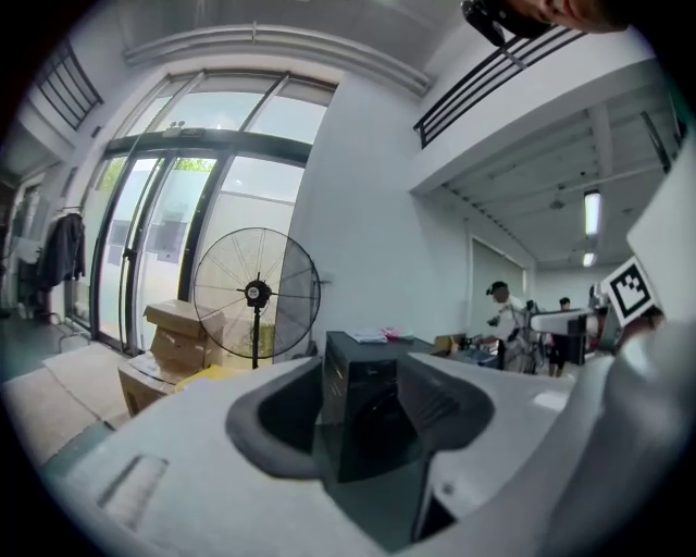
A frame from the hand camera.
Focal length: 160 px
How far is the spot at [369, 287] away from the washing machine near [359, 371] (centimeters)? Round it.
92 cm
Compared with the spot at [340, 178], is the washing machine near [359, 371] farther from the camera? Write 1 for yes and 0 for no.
0
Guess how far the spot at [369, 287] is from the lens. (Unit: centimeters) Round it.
150 cm
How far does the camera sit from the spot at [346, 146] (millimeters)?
1503 mm
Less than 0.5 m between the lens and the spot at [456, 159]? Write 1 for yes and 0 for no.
0
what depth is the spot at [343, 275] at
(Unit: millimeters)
1416 mm
